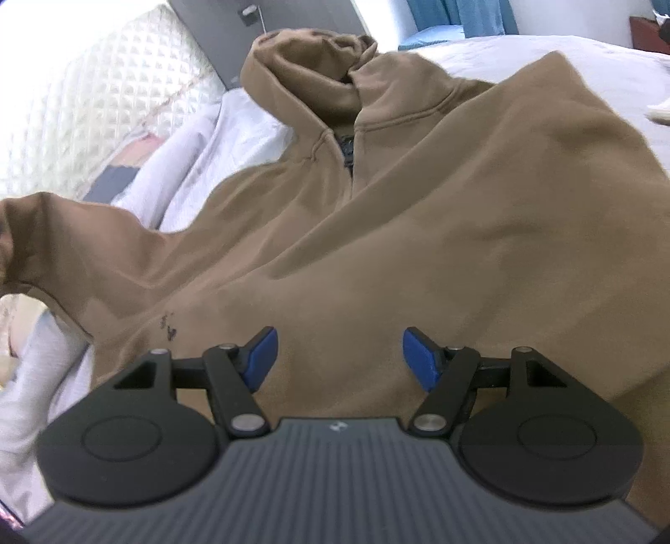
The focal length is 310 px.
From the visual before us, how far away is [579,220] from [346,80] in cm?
40.0

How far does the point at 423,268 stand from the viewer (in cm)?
17.1

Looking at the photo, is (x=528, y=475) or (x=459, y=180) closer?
(x=528, y=475)

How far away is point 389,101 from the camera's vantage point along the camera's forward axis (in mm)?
349

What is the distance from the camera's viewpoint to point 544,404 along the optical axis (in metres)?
0.06

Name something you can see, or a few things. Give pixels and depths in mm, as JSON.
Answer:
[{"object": "white bed", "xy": [523, 45], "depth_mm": 381}, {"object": "brown hoodie", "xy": [418, 218], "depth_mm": 189}]

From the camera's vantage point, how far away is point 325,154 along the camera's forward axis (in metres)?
0.36

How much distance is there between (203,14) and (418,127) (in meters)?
1.39

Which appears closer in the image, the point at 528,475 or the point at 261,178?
the point at 528,475

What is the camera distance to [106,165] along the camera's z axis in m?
0.76

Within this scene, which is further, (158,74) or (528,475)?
(158,74)

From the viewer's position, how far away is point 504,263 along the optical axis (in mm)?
148

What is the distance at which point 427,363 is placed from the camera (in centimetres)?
9.8

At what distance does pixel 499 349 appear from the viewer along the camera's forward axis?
0.436ft

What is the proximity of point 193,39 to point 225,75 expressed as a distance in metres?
0.24

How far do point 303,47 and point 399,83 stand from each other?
6.28 inches

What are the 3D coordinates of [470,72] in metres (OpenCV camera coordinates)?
(0.208, -0.309, 0.396)

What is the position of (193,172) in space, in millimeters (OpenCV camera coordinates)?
(-320, -208, 614)
